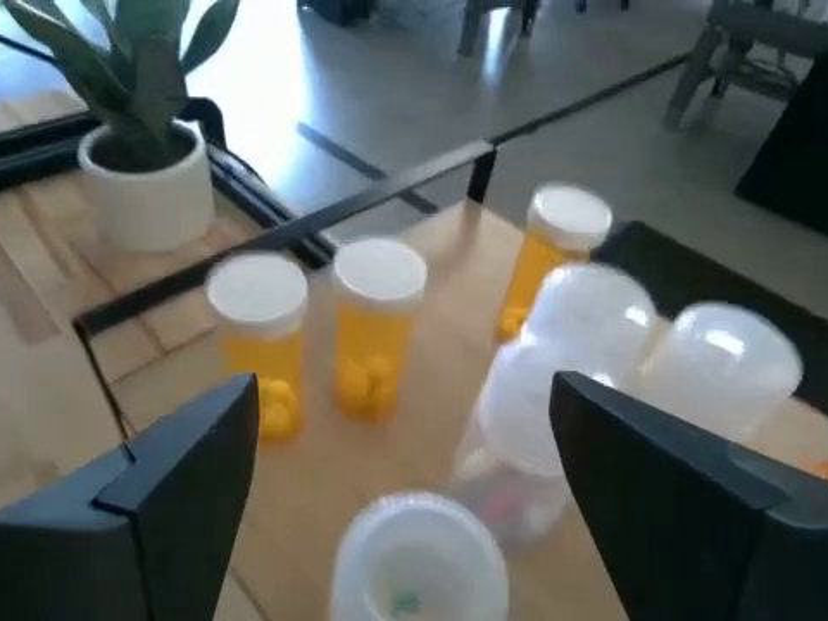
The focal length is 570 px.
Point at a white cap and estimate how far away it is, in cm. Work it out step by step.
Position in the image: (570, 213)
Opposite edges: (532, 198), (606, 235)
Apparent span = √((606 - 532)² + (235 - 198)²) = 83 px
Real span ≈ 2.7 cm
Distance from the camera = focal length × real span / apparent span = 570 × 2.7 / 83 = 18.5 cm
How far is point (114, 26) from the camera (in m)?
0.40
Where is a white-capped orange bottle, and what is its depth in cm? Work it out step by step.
Position in the image: (256, 283)
Opposite edges: (221, 345), (302, 345)
Apparent span = 302 - 221 = 81 px
Real span ≈ 2.2 cm
Distance from the camera = focal length × real span / apparent span = 570 × 2.2 / 81 = 15.5 cm
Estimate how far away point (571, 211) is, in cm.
18.7
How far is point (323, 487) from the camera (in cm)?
17.6
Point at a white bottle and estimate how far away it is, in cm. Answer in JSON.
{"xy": [589, 321], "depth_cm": 15.4}
